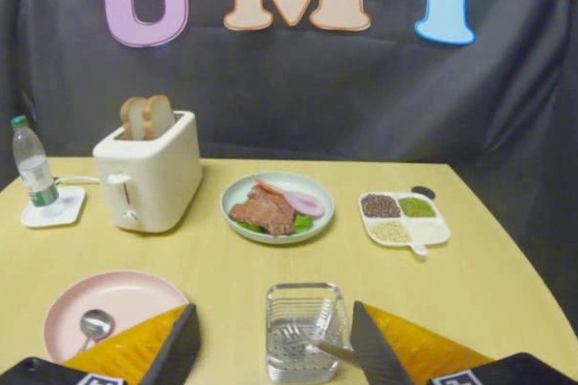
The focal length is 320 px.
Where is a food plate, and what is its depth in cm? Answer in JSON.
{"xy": [281, 179], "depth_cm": 66.9}
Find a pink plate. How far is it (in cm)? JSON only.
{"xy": [135, 295], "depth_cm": 38.7}
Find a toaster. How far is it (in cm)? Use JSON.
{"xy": [148, 170], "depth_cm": 44.6}
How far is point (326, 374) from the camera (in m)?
0.274
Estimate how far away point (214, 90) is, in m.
0.788
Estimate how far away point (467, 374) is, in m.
0.064
